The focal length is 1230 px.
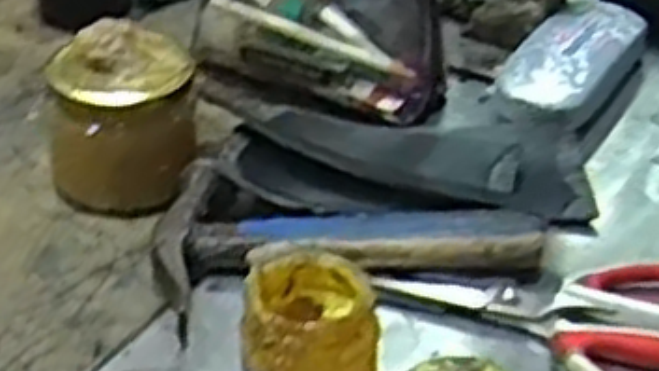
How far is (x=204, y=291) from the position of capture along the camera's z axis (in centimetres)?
63.9

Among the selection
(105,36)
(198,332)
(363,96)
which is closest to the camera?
(198,332)

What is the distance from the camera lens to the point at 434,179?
70.3 cm

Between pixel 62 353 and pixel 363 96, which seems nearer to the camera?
pixel 62 353

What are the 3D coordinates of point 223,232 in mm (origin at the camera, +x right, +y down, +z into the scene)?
(-56, 25, 656)

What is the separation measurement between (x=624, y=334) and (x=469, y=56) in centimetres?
30.1

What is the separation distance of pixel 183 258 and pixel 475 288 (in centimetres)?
15.0

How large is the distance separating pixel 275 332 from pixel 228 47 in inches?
14.11

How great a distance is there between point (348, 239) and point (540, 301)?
0.103m

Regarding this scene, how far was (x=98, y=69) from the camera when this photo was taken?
68.7 centimetres

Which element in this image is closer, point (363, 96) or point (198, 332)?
point (198, 332)

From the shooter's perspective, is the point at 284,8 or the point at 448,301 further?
the point at 284,8

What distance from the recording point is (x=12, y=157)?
75.4cm

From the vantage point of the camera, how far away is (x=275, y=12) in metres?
0.812

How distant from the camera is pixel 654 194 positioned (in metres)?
0.733

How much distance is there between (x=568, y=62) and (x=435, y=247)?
198mm

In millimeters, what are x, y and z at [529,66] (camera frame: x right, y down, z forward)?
(127, -76, 782)

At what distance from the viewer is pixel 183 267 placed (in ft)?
2.090

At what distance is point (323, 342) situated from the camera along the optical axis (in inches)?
20.03

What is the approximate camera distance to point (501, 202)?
67.7 centimetres

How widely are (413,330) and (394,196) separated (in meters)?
0.093

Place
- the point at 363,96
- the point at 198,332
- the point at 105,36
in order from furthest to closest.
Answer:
the point at 363,96 → the point at 105,36 → the point at 198,332

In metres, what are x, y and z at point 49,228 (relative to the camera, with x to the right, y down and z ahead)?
(-0.157, 0.024, 0.692)
